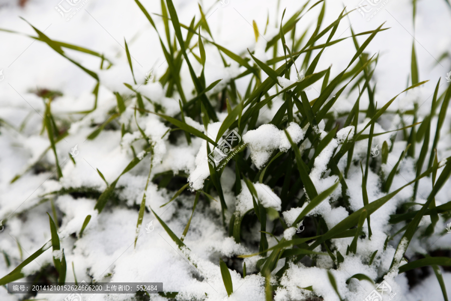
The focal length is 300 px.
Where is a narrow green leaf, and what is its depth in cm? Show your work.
Pixel: (303, 170)
Endpoints: (286, 130), (314, 198)
Size in pixels = sqrt((314 - 286)^2 + (198 - 130)^2) = 74 px
Real size: about 4.5 cm
Depth = focal length * real size / size in pixels = 300 * 4.5 / 74 = 18.2 cm
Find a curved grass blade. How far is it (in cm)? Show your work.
Pixel: (226, 277)
Endpoints: (221, 259), (230, 294)
Size in pixels = sqrt((230 - 221)^2 + (294 - 259)^2) = 36 px
Real size: about 2.2 cm
Depth = focal length * real size / size in pixels = 300 * 2.2 / 36 = 18.3 cm
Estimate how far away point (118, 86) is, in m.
0.251
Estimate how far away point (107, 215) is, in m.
0.245
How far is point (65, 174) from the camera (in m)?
0.255
